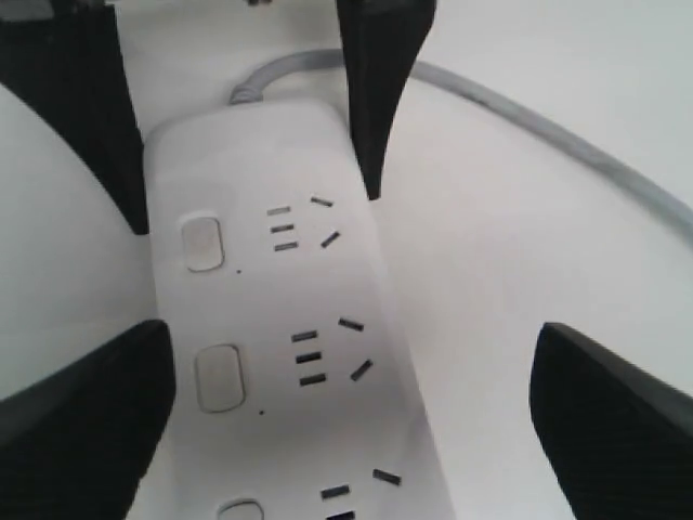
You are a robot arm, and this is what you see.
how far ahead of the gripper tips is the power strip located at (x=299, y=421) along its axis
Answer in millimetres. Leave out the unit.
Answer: 21
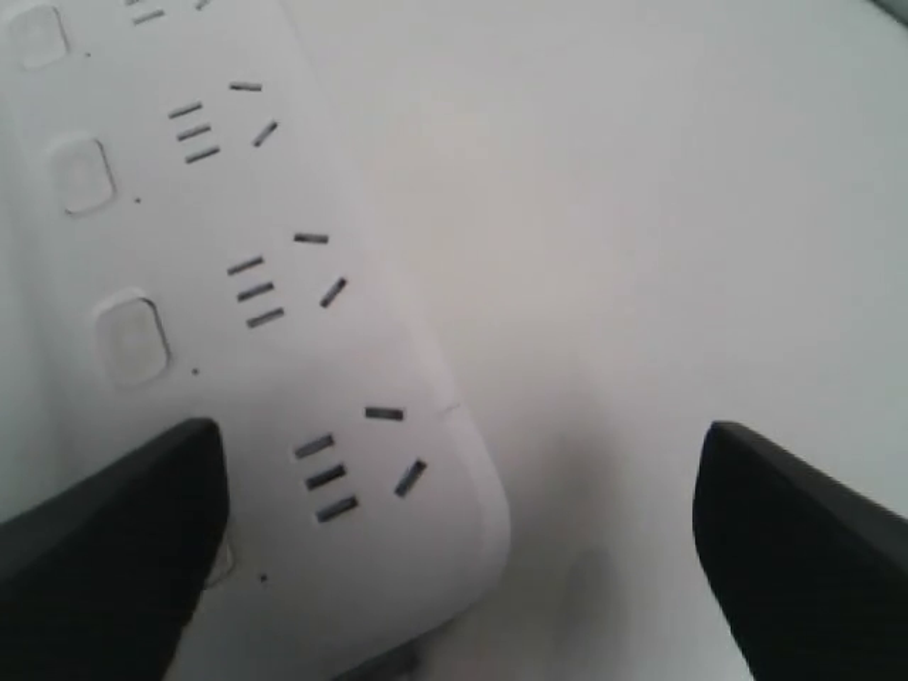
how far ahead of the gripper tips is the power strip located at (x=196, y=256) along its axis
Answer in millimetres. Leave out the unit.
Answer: 42
